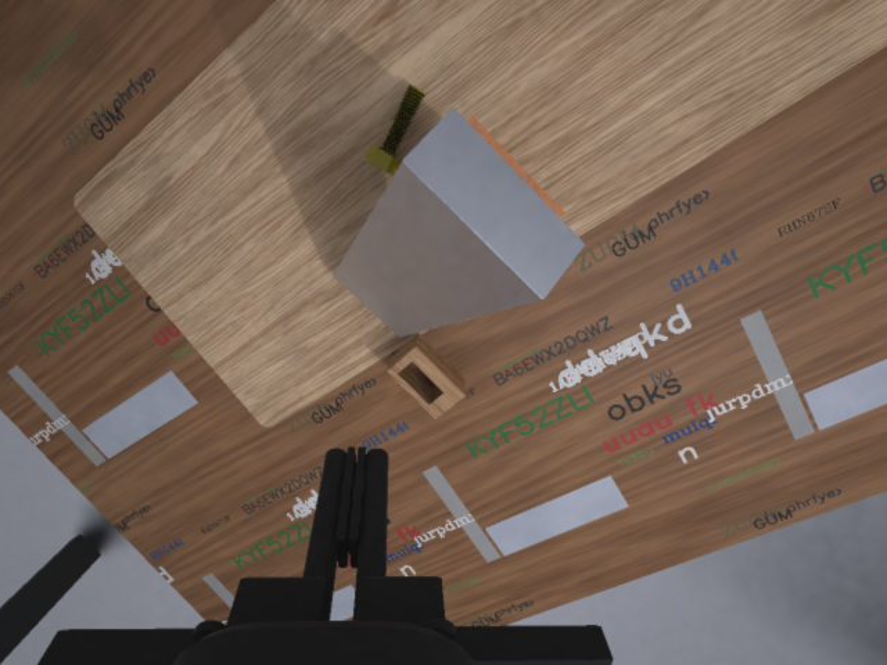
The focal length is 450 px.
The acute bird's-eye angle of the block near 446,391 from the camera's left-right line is 47°.
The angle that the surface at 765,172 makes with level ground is 0°.
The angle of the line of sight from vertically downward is 19°.
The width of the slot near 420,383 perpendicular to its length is 2cm.
